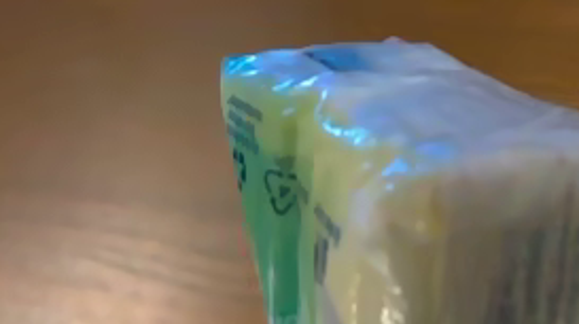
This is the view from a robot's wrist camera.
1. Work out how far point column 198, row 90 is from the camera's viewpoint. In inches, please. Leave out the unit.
12.8
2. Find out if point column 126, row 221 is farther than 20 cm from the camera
yes
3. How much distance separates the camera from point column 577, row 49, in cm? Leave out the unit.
23.6
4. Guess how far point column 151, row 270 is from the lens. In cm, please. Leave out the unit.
37.0
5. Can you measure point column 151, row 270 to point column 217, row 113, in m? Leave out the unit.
0.099
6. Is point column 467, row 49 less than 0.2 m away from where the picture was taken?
no
